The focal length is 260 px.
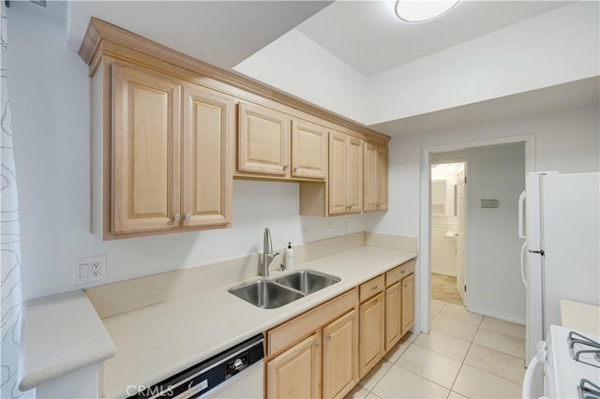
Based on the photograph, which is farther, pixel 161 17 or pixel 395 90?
pixel 395 90

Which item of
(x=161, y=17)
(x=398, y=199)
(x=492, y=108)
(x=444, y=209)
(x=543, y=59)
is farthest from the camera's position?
(x=444, y=209)

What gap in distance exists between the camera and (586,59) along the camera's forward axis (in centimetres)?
153

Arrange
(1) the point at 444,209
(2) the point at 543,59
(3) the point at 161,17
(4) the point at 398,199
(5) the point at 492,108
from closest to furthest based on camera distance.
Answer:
(3) the point at 161,17
(2) the point at 543,59
(5) the point at 492,108
(4) the point at 398,199
(1) the point at 444,209

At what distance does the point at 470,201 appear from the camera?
348cm

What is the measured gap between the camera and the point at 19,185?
111 centimetres

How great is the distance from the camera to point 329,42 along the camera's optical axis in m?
2.00

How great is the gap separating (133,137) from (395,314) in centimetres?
250

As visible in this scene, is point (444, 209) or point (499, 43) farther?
point (444, 209)

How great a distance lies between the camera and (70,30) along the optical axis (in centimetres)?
107

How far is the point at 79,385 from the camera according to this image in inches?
28.8

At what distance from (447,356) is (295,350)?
1.84 m

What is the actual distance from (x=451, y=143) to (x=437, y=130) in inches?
7.8

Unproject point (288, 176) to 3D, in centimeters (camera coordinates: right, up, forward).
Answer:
(-8, 16, 181)

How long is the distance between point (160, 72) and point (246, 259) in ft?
4.20

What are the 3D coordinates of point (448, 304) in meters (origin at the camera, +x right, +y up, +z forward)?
(2.08, -1.47, 3.56)

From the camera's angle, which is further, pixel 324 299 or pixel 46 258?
pixel 324 299

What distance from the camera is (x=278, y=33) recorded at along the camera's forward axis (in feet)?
3.76

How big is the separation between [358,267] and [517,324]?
7.83 ft

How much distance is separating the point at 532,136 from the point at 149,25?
290 centimetres

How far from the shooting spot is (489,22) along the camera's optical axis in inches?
68.4

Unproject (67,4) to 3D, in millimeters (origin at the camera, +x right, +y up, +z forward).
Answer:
(-1013, 850, 1109)

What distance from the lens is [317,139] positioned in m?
2.04
